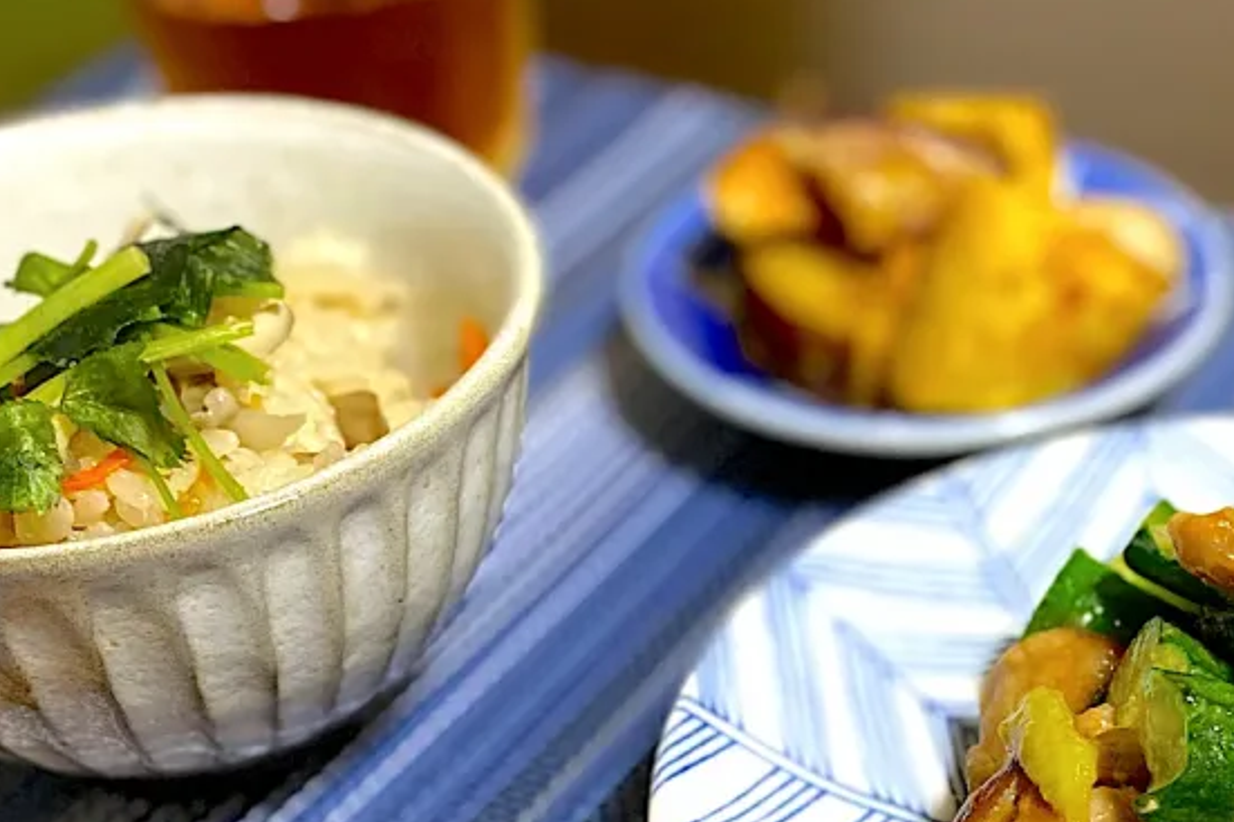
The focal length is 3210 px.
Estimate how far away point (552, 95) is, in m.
0.733
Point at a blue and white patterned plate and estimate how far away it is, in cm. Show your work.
Pixel: (901, 433)
Edge pixels: (641, 348), (1232, 305)
Size in pixels = sqrt((1232 - 641)^2 + (348 - 305)^2) = 593 px
Physical size ≈ 11.2 cm
Depth = focal length * physical size / size in pixels = 3210 * 11.2 / 593 = 60.6 cm
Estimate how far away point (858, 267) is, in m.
0.590
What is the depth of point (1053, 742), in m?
0.447
